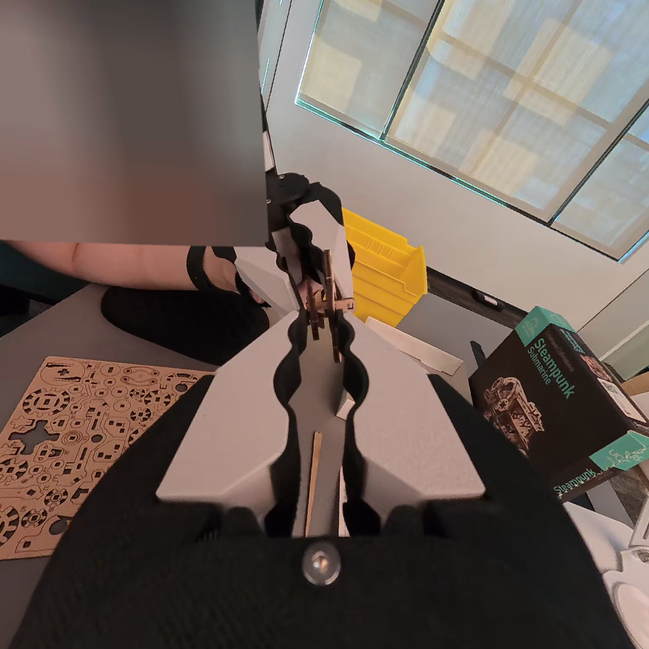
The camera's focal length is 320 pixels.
Operator: depth from camera for the point at <418, 459>
Reply in plain English.
Robot: 0.2 feet from the camera.
Operator: The point at <375, 22> and the point at <462, 238>: which is further from the camera? Reply in plain English.
Robot: the point at <462, 238>
Operator: Tell me how far into the scene the point at <406, 192> sits, measured from the camera. Reply in plain English.
Robot: Its depth is about 8.8 feet.
Operator: How far off is the point at <642, 165> from whoever took this picture? Reply in plain English.
Robot: That's 8.0 feet.
Operator: From the camera, how far is the point at <528, 474>? Reply in plain English.
Robot: Maybe 0.2 feet.
Operator: Estimate the distance from the camera to the point at <625, 348>. Reply in plain English.
Robot: 9.4 feet, roughly.
Operator: dist the point at <418, 459> to the point at <406, 192>? Reply in plain English.
Robot: Around 9.5 feet, point to point.
